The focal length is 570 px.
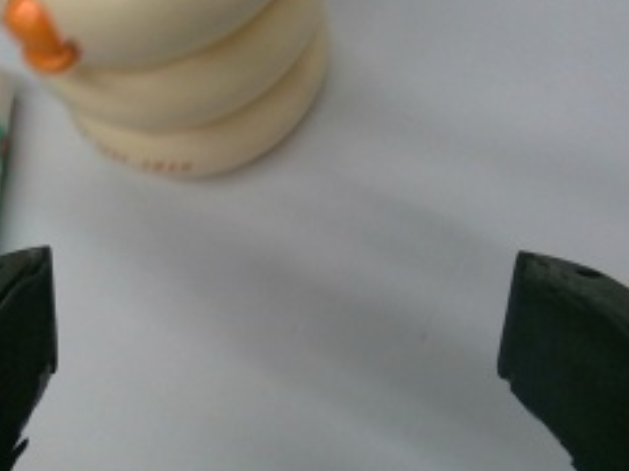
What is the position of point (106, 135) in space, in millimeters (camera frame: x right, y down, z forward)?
(-73, -35, 191)

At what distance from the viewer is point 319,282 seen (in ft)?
0.647

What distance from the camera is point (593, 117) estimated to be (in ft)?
0.703

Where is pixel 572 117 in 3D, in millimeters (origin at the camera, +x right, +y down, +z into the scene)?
(88, -41, 215)

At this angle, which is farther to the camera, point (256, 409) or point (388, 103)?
point (388, 103)

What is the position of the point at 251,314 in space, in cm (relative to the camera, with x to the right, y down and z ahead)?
(-2.2, 2.7, 19.4)

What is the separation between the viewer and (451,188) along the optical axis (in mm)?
207

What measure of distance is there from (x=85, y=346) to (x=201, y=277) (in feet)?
0.157

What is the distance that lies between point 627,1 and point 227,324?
0.188 m

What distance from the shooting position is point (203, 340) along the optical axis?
192 mm

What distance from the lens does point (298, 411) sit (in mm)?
182

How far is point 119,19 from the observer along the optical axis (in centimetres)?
13.3

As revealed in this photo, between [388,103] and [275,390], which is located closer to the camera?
[275,390]

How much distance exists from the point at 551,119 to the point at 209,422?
0.157m

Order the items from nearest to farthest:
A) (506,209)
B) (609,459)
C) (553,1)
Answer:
(609,459), (506,209), (553,1)

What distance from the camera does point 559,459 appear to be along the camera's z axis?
175 mm

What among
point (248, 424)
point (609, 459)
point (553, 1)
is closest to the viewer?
point (609, 459)

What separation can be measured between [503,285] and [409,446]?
2.32 inches

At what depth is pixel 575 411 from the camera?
85 millimetres

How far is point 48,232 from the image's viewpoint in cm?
20.9

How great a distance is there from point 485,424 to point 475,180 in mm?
80

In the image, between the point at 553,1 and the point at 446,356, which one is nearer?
the point at 446,356

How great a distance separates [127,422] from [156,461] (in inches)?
0.64
